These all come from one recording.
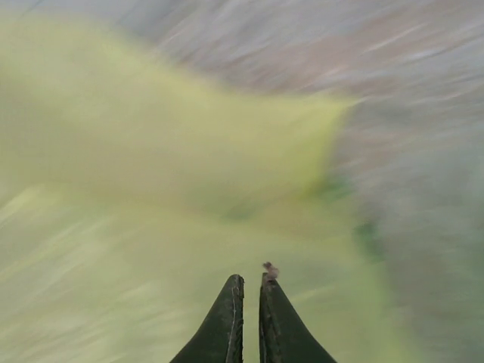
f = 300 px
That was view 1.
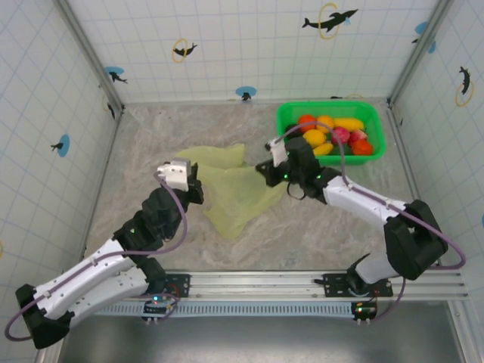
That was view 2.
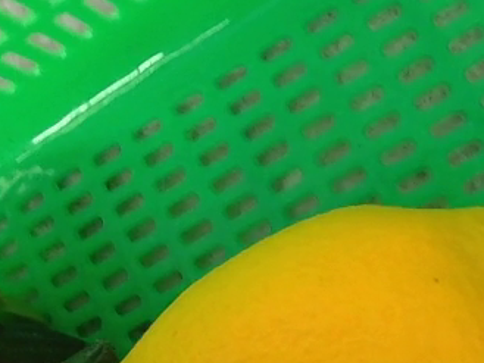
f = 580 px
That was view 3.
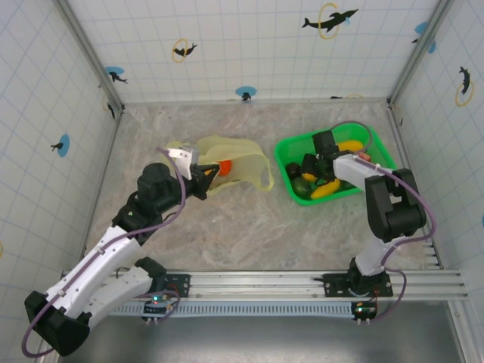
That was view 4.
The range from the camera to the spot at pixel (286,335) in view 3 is 7.2 cm.
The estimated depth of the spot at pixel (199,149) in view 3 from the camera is 13.0 cm.
